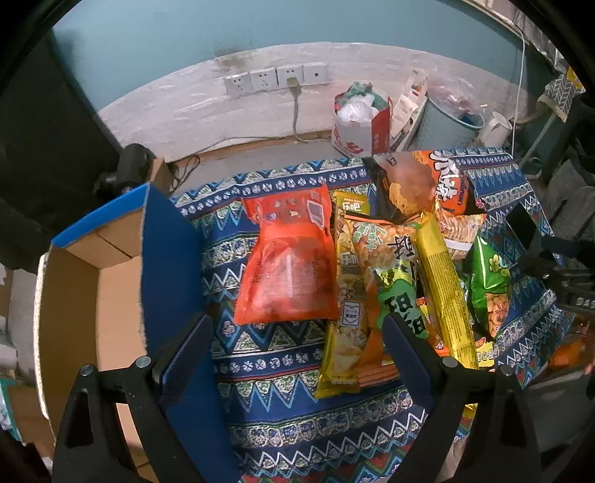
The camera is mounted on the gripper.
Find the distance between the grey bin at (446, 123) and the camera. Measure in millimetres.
540 millimetres.
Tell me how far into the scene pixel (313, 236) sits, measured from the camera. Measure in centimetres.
21.7 centimetres.
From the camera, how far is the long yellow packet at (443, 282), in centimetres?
18.5 centimetres.
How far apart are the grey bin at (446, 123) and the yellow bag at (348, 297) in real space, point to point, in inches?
28.4 inches.
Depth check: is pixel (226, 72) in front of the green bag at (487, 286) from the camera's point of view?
Nope.
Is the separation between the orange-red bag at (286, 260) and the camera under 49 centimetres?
Yep.
